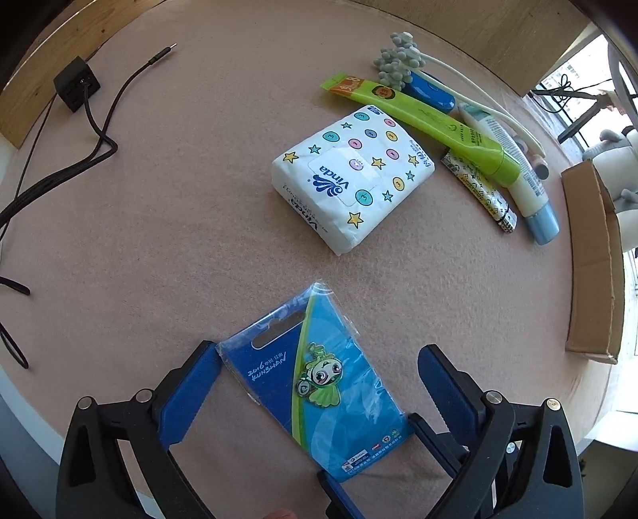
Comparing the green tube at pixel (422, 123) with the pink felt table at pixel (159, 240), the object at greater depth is the green tube.
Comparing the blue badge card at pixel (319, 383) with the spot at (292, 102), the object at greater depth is the spot at (292, 102).
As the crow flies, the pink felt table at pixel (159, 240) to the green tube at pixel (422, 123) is 15.2 centimeters.
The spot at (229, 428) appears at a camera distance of 8.8 centimeters.
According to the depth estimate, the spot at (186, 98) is 10.2 centimeters from the camera.
